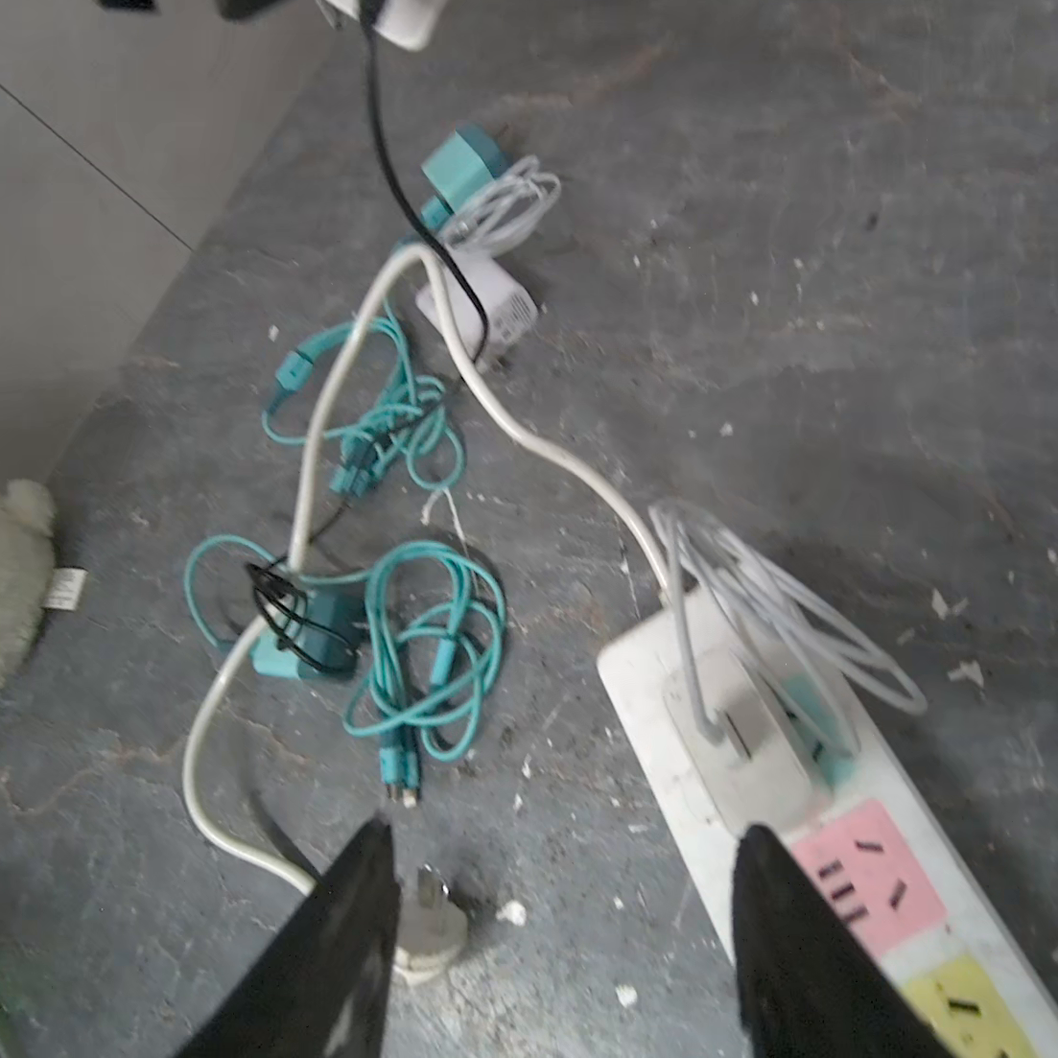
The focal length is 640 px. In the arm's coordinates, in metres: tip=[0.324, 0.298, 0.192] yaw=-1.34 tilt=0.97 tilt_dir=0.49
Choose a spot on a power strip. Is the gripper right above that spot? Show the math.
Power strip: at (877, 856)
Where the gripper would land: (736, 837)
Gap right in the picture: about 0.047 m
Gap up in the picture: about -0.004 m
Picture right, in the arm's axes = (cos(yaw), sin(yaw)) = (cos(-1.34), sin(-1.34)) = (0.229, -0.973)
Picture up, in the arm's axes = (-sin(yaw), cos(yaw)) = (0.973, 0.229)
Move = gap right * picture right + gap up * picture up = 0.047 * (0.229, -0.973) + (-0.004) * (0.973, 0.229) = (0.007, -0.047) m
New position = tip + move = (0.324, 0.298) + (0.007, -0.047) = (0.331, 0.251) m
Length of the move = sqrt(0.007^2 + (-0.047)^2) = 0.048 m
Lined up (within 0.02 m)? 0.048 >= 0.02, so no
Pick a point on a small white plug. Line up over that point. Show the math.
Small white plug: at (435, 928)
Where the gripper would land: (736, 837)
Gap right in the picture: about -0.114 m
Gap up in the picture: about -0.030 m
Picture right, in the arm's axes = (cos(yaw), sin(yaw)) = (cos(-1.34), sin(-1.34)) = (0.229, -0.973)
Picture up, in the arm's axes = (-sin(yaw), cos(yaw)) = (0.973, 0.229)
Move = gap right * picture right + gap up * picture up = -0.114 * (0.229, -0.973) + (-0.030) * (0.973, 0.229) = (-0.055, 0.104) m
New position = tip + move = (0.324, 0.298) + (-0.055, 0.104) = (0.269, 0.402) m
Length of the move = sqrt((-0.055)^2 + 0.104^2) = 0.118 m
Lined up before moving (within 0.02 m)? 0.118 >= 0.02, so no
